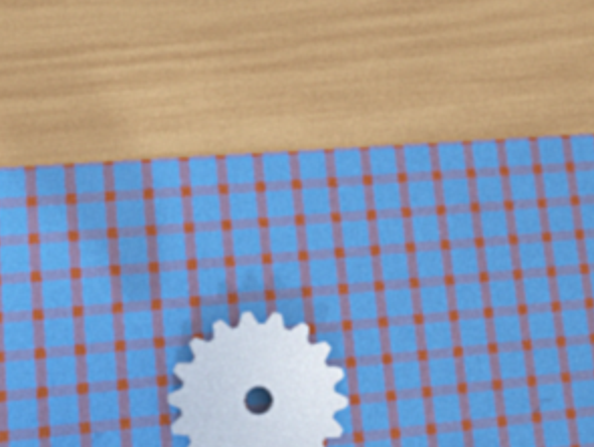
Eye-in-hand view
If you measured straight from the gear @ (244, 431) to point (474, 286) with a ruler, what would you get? 73 mm
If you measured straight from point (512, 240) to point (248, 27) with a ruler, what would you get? 93 mm
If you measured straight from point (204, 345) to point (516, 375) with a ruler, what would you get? 83 mm
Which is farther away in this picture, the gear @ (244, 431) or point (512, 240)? Point (512, 240)
